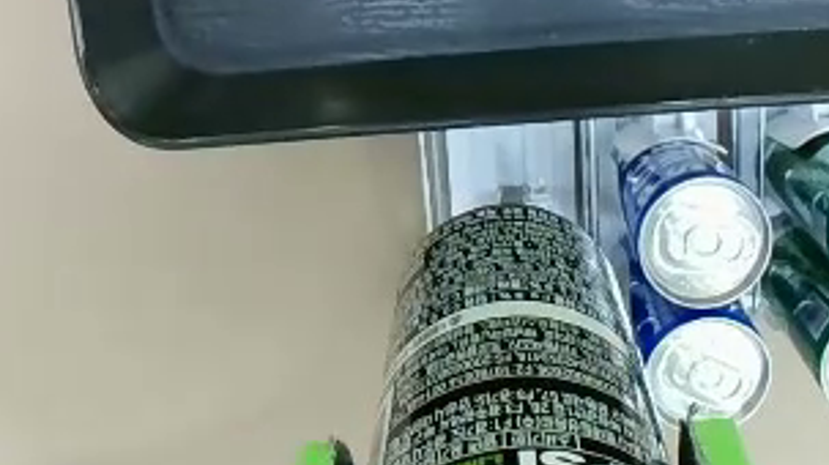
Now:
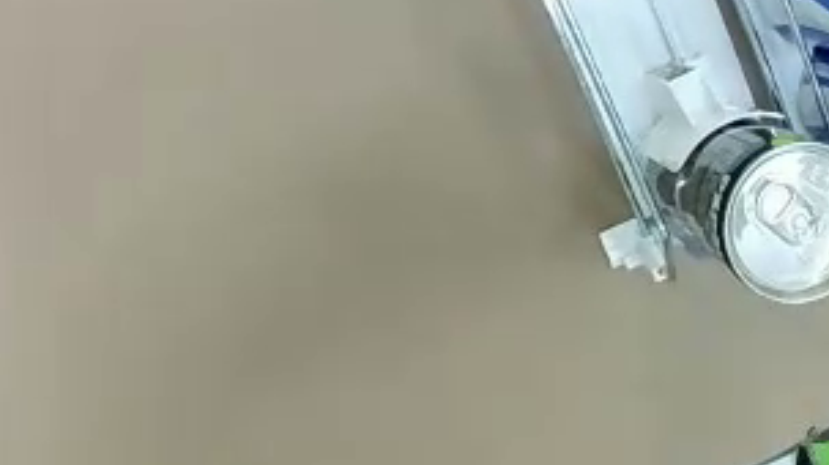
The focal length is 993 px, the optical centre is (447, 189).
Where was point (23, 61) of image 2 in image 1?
[39, 2]
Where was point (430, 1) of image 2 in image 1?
hidden
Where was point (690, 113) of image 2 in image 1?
hidden
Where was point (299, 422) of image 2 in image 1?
[152, 344]
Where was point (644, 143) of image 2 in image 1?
hidden
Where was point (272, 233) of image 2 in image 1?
[178, 200]
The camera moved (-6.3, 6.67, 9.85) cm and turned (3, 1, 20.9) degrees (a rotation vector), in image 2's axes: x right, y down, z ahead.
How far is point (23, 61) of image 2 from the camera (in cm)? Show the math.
In image 1: (39, 2)
Lens distortion: too large to triangulate
Depth by eye: about 40.1 cm
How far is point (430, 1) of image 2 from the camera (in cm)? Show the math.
In image 1: hidden, so can't triangulate
Depth by eye: about 40.4 cm
